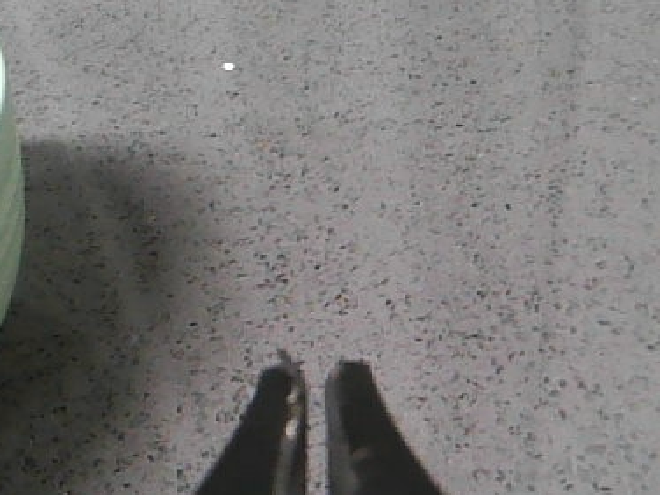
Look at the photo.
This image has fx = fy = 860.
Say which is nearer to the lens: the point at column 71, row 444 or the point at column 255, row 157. The point at column 71, row 444.
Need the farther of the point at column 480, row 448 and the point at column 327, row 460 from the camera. The point at column 480, row 448.
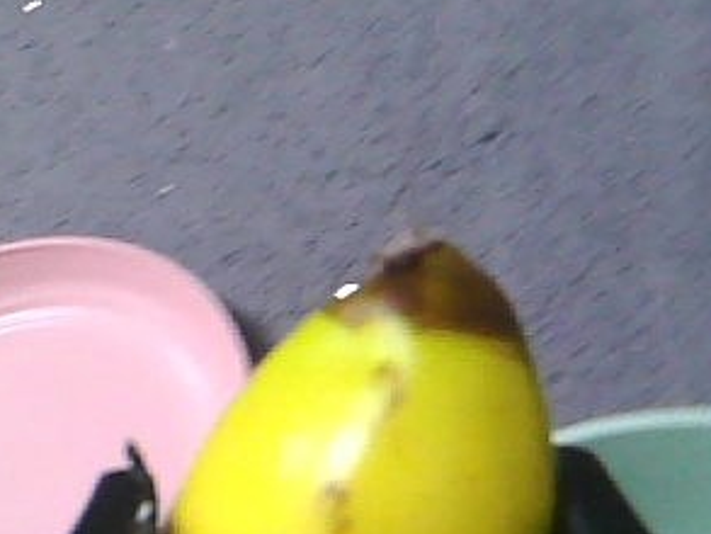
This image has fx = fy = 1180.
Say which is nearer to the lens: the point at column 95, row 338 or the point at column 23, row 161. The point at column 95, row 338.
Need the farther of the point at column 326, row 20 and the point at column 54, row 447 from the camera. The point at column 326, row 20.
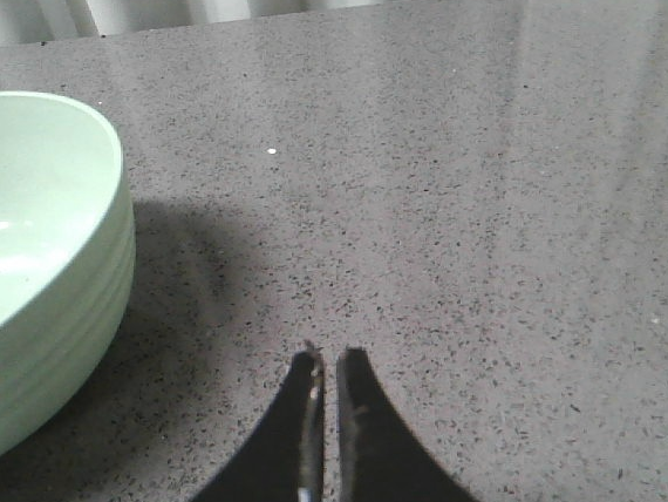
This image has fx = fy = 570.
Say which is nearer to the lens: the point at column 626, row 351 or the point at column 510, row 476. The point at column 510, row 476.
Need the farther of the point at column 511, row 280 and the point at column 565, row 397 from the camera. The point at column 511, row 280.
